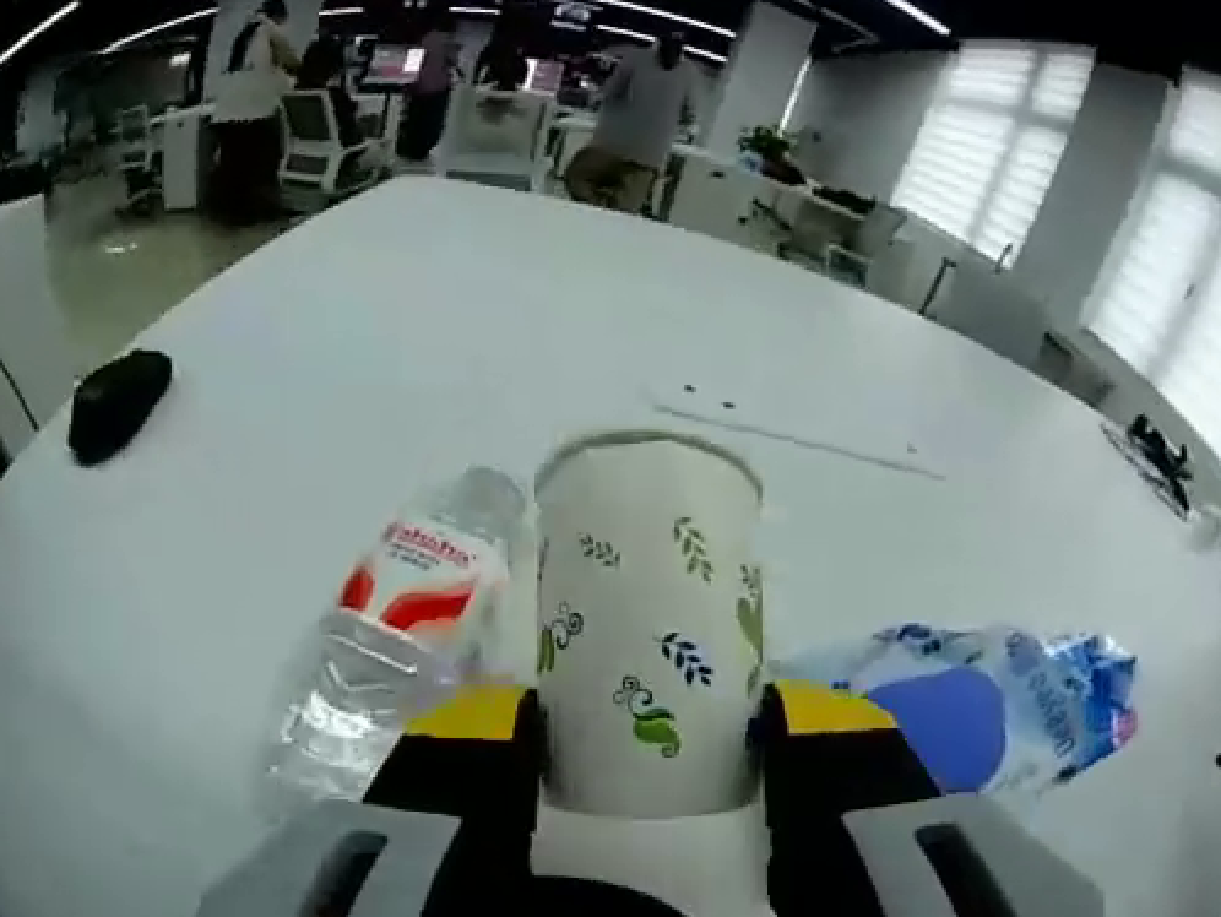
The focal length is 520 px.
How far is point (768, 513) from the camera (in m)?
0.32
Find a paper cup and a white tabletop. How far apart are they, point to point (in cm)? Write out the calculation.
Paper cup: pixel (648, 624), depth ≈ 9.0 cm
White tabletop: pixel (462, 342), depth ≈ 37.5 cm
Offset in the image plane ≈ 18.9 cm
Depth offset = 37.5 − 9.0 = 28.5 cm
Total distance = √(offset in the image plane² + depth offset²) = √(18.9² + 28.5²) = 34.2 cm
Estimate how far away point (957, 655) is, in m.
0.25
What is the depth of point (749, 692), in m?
0.09
